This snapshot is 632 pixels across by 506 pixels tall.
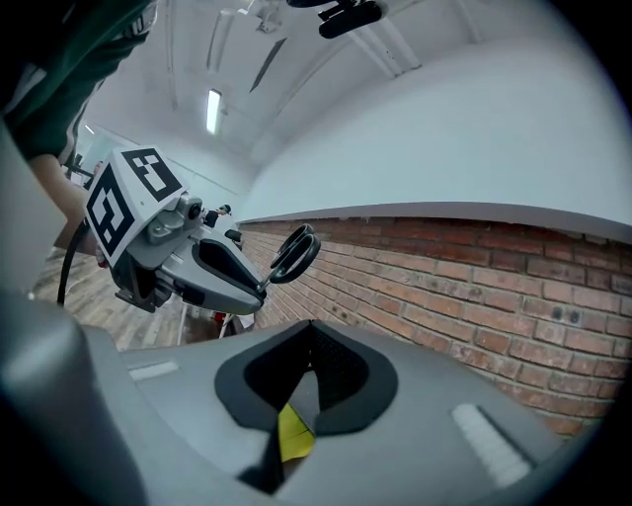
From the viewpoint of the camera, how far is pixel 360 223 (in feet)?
2.473

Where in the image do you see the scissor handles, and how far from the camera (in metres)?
(295,254), 0.142 metres

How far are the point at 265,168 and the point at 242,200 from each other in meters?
1.195

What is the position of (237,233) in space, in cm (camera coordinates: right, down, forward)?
(-141.1, -27.5, 262.8)

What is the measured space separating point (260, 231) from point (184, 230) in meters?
2.066

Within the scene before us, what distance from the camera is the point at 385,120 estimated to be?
673 millimetres

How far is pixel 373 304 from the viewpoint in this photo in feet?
1.810

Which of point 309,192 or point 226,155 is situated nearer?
point 309,192

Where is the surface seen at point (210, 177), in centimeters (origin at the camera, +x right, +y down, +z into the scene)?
(-271.9, -189.9, 332.2)

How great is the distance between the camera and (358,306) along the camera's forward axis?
59.5 centimetres

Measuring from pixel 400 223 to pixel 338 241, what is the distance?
0.350 m

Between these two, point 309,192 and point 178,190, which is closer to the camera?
point 178,190

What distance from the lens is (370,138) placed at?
719mm

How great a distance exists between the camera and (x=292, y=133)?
93.77 inches

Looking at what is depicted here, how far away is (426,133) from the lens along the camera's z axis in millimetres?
450

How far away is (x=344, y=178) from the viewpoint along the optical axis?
771mm

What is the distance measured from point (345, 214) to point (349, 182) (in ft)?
0.566

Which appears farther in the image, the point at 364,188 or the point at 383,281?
the point at 364,188
